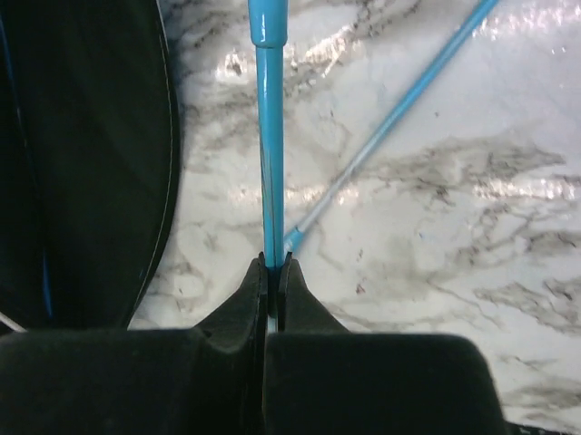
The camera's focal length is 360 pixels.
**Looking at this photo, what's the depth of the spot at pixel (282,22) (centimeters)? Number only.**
8.3

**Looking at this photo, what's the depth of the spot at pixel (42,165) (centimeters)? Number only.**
30.4

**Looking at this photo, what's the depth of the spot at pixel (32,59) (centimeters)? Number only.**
27.1

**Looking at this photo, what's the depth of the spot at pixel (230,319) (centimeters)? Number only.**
8.5

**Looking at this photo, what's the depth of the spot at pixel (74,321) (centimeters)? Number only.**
34.0

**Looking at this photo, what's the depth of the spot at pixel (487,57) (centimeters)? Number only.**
19.4

